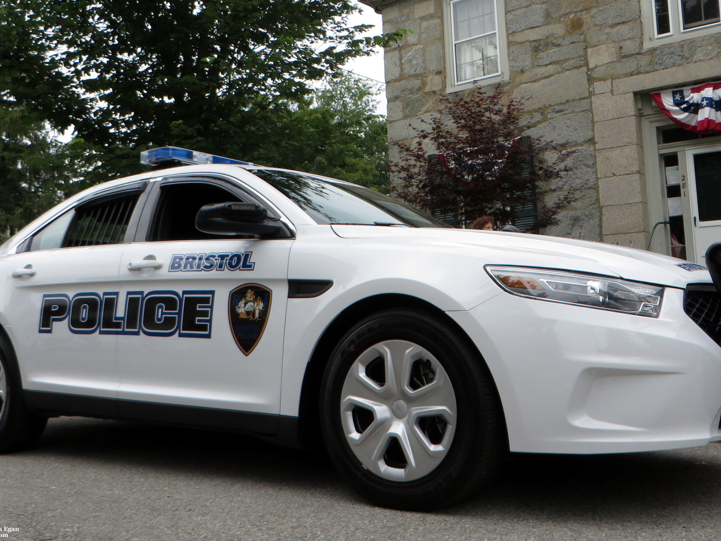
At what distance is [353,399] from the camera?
130 inches

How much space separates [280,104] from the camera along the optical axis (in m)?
10.2

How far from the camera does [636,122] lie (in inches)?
439

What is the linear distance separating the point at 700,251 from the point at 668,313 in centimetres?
876

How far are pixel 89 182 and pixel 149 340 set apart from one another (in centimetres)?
639

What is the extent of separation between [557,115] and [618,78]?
101cm

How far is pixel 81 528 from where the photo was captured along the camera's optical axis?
3102mm

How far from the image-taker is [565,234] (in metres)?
11.7

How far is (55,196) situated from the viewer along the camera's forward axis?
993 inches

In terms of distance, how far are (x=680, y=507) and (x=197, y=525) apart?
75.8 inches

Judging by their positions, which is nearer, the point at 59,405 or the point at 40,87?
the point at 59,405

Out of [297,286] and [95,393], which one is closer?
[297,286]

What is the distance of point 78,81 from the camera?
9.61m

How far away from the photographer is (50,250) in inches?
193

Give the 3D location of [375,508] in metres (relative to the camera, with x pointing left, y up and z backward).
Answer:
(-0.06, -0.98, -3.27)

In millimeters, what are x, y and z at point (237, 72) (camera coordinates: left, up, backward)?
(1488, 2403, -9656)

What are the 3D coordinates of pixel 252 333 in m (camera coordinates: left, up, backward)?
(0.50, -0.29, -3.69)

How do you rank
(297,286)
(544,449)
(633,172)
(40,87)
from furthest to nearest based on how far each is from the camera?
(633,172), (40,87), (297,286), (544,449)

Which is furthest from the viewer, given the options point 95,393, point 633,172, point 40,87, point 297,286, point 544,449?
point 633,172

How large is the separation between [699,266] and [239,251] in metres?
2.13

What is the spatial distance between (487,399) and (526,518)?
515 mm

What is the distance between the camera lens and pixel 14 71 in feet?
30.5

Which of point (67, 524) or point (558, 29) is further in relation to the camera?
point (558, 29)
